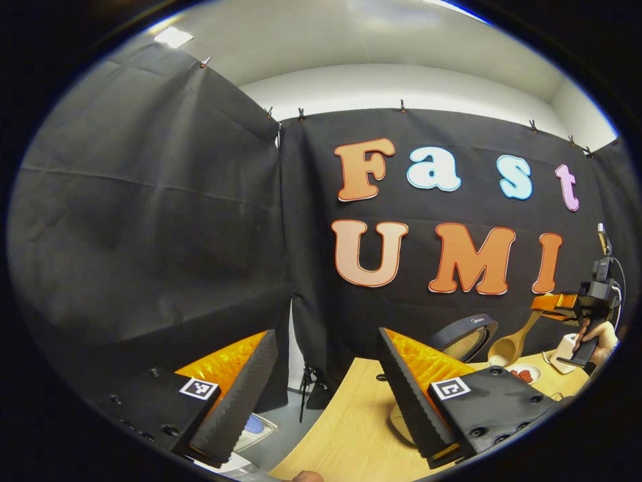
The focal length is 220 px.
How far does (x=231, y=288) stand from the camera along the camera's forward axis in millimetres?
603

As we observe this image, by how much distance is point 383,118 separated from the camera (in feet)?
2.611

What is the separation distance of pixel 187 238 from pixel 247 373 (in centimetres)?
51.1

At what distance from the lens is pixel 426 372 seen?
0.080 metres

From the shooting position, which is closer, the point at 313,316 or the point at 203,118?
the point at 203,118

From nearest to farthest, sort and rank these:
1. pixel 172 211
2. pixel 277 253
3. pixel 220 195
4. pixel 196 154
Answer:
pixel 172 211
pixel 196 154
pixel 220 195
pixel 277 253

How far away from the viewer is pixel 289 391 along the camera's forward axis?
3.485 feet

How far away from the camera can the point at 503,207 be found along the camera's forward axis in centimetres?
60.4

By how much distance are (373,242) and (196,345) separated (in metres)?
0.711

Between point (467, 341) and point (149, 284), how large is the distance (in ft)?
2.394

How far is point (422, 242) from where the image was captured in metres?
0.720

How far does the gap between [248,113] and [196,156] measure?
15.46 inches

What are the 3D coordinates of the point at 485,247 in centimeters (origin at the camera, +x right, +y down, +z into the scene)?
(60.8, 2.5, 62.3)

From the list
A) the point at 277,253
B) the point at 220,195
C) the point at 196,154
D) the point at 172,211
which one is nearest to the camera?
the point at 172,211

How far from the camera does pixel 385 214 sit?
775 millimetres

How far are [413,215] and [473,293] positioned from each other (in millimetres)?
417

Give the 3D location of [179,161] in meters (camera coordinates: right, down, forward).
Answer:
(-0.388, -0.249, 0.455)

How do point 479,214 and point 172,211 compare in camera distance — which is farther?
point 479,214

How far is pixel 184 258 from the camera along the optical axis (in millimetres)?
468

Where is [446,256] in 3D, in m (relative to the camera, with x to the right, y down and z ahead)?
(0.455, 0.061, 0.681)

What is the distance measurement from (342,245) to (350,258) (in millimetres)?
66

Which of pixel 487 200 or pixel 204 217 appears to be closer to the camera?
pixel 204 217

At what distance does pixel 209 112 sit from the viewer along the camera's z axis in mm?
531
